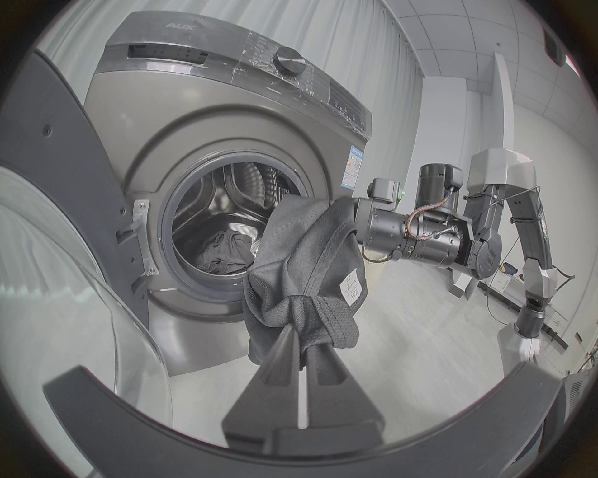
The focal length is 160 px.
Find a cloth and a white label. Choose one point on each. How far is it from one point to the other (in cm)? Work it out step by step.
Cloth: at (225, 253), depth ≈ 46.0 cm
White label: at (356, 156), depth ≈ 40.7 cm
Gap in the image plane ≈ 46.7 cm
Depth gap = 46.0 - 40.7 = 5.3 cm
Straight-line distance = √(gap in the image plane² + depth gap²) = √(46.7² + 5.3²) = 47.0 cm
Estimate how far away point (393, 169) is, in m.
1.664
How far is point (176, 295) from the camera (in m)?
0.267
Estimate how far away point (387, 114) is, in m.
1.229
